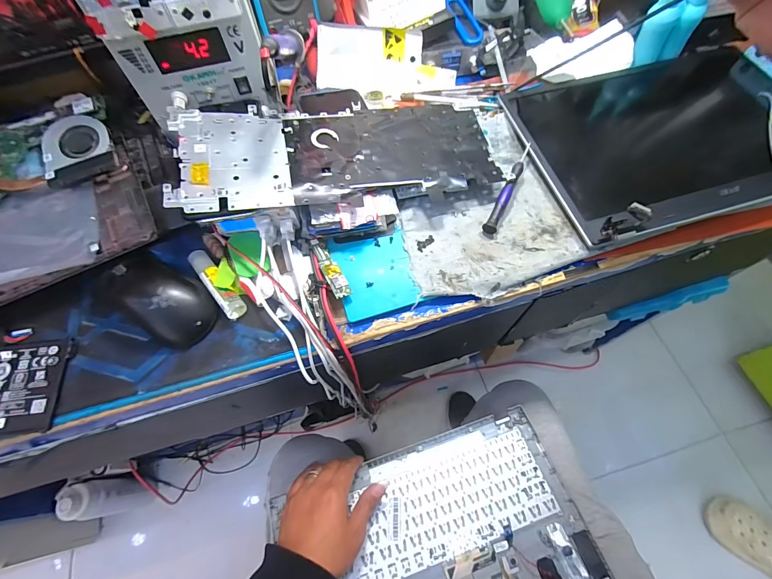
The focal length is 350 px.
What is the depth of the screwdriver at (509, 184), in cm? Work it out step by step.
Edges: (530, 147), (485, 234)
True size across the line of sight ~ 11.2 cm
Size in the image = sqrt((530 - 485)**2 + (234 - 147)**2) = 98 px
Depth = focal length * true size / size in the image = 350 * 11.2 / 98 = 40.0 cm
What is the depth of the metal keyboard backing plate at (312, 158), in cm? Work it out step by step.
Edges: (163, 186), (503, 177)
True size across the line of sight ~ 37.2 cm
Size in the image = sqrt((503 - 163)**2 + (186 - 177)**2) = 340 px
Depth = focal length * true size / size in the image = 350 * 37.2 / 340 = 38.3 cm
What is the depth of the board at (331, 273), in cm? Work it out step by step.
Edges: (315, 241), (345, 297)
True size across the line of sight ~ 6.6 cm
Size in the image = sqrt((345 - 315)**2 + (297 - 241)**2) = 64 px
Depth = focal length * true size / size in the image = 350 * 6.6 / 64 = 36.1 cm
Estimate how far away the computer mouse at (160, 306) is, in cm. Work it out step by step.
Edges: (117, 264), (207, 335)
True size across the line of sight ~ 11.3 cm
Size in the image = sqrt((207 - 117)**2 + (335 - 264)**2) = 115 px
Depth = focal length * true size / size in the image = 350 * 11.3 / 115 = 34.4 cm
